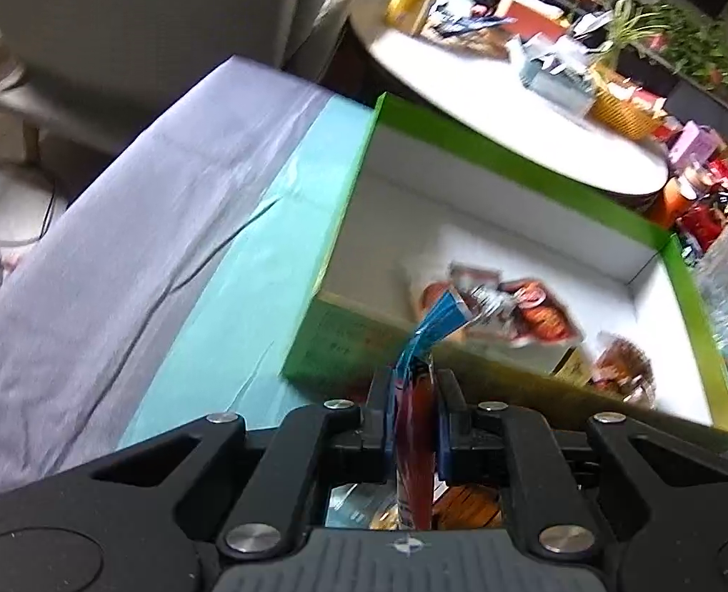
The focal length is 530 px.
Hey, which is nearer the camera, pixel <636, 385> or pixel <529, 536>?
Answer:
Pixel <529, 536>
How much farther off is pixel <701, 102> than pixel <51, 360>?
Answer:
204 centimeters
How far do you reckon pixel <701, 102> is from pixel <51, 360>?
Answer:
298 centimeters
